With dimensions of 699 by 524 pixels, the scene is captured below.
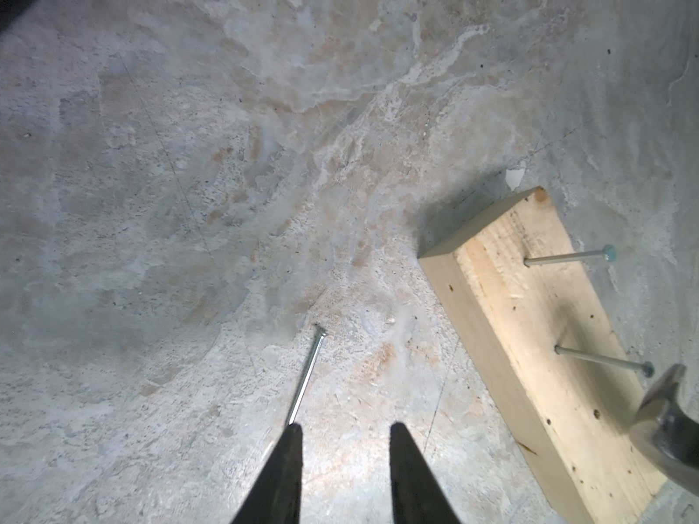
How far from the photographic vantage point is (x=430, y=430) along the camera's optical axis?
192mm

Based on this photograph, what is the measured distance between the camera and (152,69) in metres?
0.16

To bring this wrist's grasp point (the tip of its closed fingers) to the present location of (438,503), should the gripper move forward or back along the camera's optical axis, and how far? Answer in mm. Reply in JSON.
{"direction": "back", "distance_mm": 31}

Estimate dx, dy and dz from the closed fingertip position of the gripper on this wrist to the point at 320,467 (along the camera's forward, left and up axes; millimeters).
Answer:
(77, 16, -62)

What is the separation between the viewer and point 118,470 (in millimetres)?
144

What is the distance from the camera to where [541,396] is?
171 millimetres

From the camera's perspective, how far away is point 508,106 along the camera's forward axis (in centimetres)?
23.2

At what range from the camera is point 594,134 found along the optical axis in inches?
10.11

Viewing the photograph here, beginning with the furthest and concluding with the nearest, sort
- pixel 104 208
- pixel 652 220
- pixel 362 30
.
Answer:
pixel 652 220, pixel 362 30, pixel 104 208

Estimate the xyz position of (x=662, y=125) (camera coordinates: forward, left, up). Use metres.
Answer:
(0.283, -0.294, 0.120)

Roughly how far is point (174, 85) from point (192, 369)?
0.15m

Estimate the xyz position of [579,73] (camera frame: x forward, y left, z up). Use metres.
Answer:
(0.257, -0.196, 0.151)

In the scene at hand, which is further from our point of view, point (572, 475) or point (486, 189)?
point (486, 189)

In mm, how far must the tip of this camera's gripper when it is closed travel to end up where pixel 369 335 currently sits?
93

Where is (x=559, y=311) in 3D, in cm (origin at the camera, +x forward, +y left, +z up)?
(18.0, -12.8, -2.9)

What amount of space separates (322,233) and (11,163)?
158 mm

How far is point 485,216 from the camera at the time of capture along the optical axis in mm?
193

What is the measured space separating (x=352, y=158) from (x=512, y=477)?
0.23 meters

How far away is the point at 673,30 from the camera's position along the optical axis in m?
0.30

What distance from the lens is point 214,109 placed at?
0.562 feet

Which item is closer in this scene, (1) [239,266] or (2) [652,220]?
(1) [239,266]

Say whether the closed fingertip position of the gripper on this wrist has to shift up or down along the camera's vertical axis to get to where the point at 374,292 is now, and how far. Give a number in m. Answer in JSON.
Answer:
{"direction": "up", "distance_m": 0.033}

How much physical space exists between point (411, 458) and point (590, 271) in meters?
0.25

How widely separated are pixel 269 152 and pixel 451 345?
168 millimetres

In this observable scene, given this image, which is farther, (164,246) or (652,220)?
(652,220)

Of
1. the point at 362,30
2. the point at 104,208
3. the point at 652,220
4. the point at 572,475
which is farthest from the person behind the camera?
the point at 652,220

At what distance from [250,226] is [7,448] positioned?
0.15 meters
